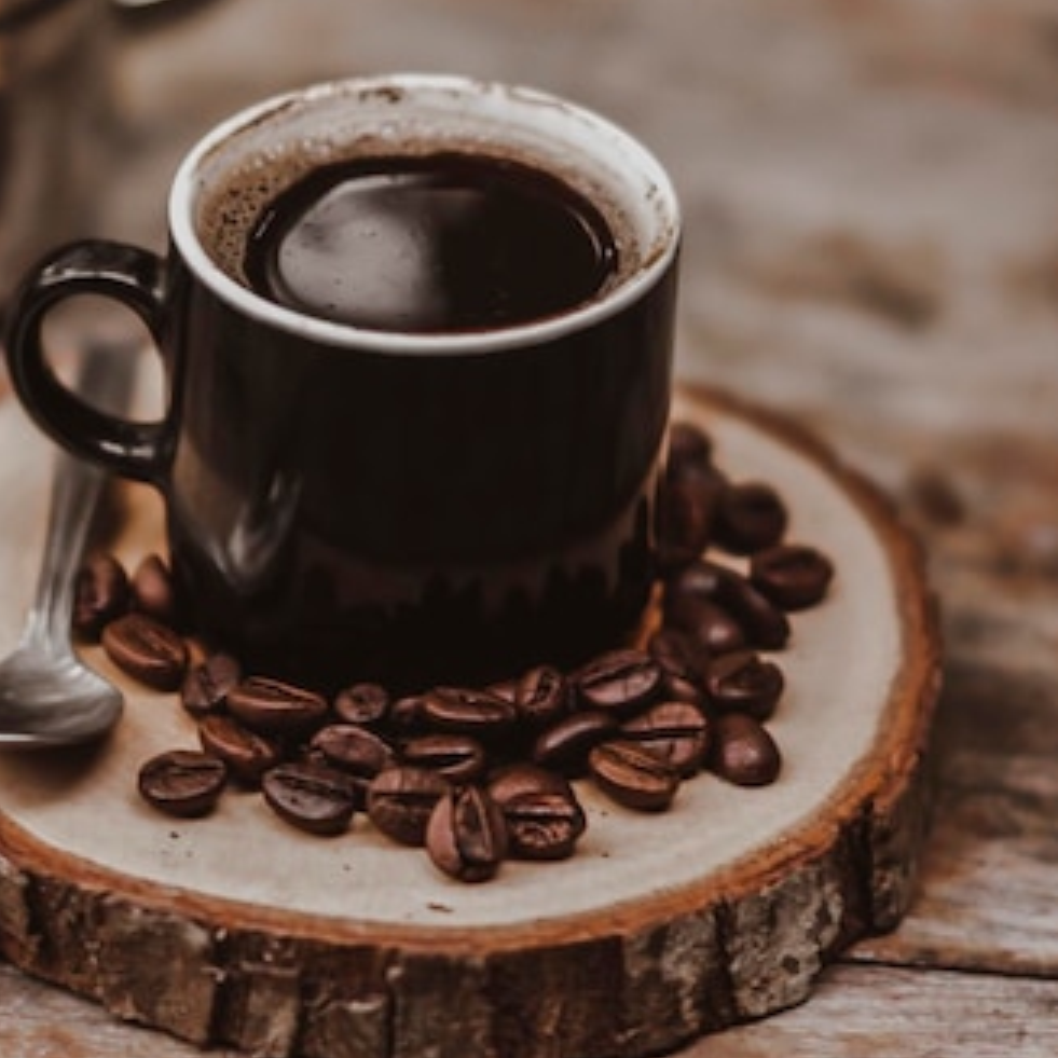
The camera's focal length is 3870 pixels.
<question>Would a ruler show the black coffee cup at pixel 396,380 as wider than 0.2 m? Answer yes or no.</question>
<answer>No.</answer>
